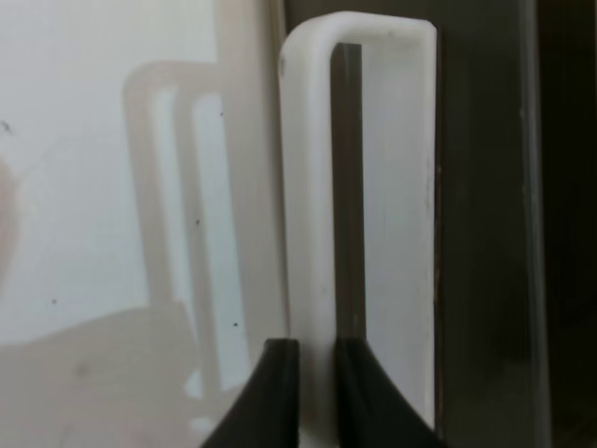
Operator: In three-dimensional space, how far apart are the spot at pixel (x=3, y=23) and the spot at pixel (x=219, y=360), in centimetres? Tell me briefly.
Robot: Looks like 10.4 centimetres.
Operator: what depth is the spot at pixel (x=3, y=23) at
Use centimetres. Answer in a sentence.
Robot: It's about 12.5 centimetres away.
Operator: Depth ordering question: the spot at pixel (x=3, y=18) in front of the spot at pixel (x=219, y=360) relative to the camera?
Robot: Yes
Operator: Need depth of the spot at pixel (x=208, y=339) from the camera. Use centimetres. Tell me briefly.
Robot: Roughly 16.6 centimetres from the viewpoint.
